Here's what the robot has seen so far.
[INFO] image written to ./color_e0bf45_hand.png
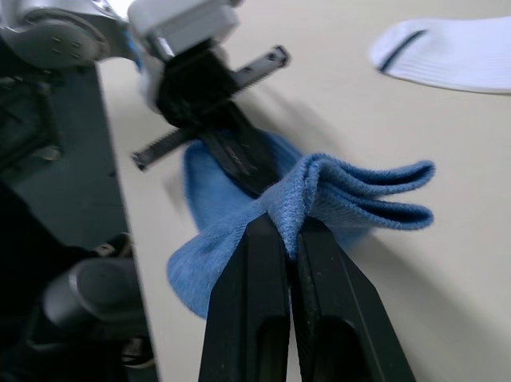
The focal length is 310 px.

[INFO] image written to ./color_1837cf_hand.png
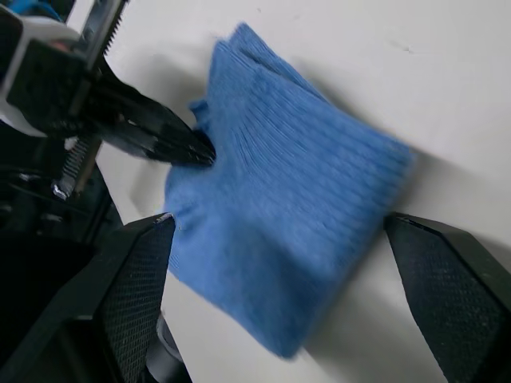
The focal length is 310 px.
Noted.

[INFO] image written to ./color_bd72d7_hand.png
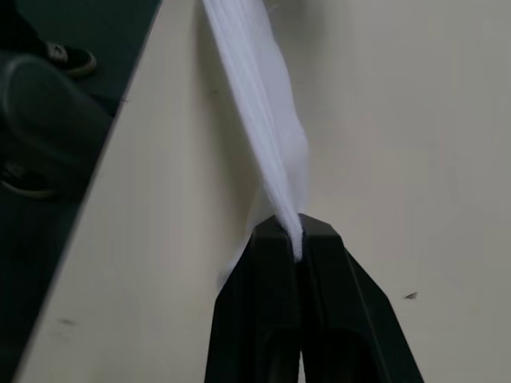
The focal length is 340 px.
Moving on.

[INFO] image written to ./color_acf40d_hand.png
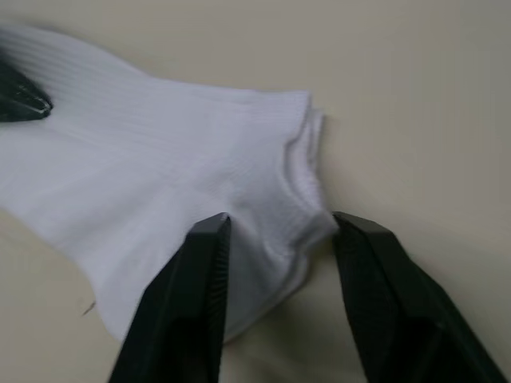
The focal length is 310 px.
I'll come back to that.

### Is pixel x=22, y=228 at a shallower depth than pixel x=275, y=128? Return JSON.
{"answer": false}

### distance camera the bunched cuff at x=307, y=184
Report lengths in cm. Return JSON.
{"answer_cm": 9.1}

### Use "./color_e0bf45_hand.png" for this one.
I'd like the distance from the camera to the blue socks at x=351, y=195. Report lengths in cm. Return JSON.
{"answer_cm": 8.6}

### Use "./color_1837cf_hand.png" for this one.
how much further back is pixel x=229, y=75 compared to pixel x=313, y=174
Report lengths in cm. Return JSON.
{"answer_cm": 3.8}

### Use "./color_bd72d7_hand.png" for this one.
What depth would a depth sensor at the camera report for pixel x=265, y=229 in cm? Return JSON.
{"answer_cm": 7.8}

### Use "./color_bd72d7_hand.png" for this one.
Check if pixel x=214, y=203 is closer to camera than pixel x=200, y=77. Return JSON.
{"answer": true}

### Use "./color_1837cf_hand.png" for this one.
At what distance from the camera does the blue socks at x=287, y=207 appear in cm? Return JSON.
{"answer_cm": 11.1}

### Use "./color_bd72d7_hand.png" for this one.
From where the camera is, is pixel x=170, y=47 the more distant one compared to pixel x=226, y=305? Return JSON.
{"answer": true}

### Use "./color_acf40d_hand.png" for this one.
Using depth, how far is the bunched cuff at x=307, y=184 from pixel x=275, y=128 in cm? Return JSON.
{"answer_cm": 2.5}

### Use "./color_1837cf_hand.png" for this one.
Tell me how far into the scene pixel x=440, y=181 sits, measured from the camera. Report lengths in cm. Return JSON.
{"answer_cm": 9.5}

